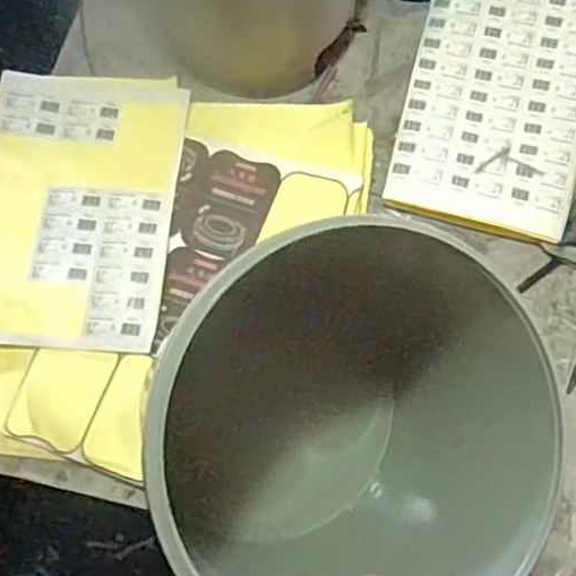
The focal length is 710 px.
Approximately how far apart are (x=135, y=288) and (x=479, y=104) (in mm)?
392

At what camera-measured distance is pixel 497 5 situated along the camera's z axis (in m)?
0.73

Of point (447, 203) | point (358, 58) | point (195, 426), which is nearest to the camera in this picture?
point (195, 426)

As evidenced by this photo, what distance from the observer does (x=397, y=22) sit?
30.90 inches

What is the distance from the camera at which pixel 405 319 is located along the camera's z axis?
0.60m

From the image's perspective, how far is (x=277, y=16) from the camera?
0.65m

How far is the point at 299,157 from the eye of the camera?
72.0 cm

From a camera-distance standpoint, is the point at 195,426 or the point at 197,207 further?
the point at 197,207

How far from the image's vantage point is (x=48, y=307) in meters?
0.69

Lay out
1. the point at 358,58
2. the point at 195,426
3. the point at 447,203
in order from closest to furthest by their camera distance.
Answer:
1. the point at 195,426
2. the point at 447,203
3. the point at 358,58

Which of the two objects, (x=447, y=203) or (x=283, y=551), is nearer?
(x=283, y=551)

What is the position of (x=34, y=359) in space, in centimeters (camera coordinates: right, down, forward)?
(-23.1, 6.4, 67.9)

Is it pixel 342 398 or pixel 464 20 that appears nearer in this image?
pixel 342 398

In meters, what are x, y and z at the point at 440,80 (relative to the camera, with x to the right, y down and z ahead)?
(0.161, -0.218, 0.721)

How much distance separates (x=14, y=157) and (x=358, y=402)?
1.388 ft

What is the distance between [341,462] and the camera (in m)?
0.60

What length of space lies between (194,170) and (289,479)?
32.2 cm

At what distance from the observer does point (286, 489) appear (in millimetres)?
591

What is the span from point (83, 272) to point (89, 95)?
0.20 m

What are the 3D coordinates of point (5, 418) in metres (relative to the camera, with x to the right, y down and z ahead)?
(-0.253, 0.116, 0.672)

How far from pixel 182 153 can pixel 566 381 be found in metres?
0.44

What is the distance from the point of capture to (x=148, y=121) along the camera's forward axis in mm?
749

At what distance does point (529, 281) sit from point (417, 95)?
224 millimetres
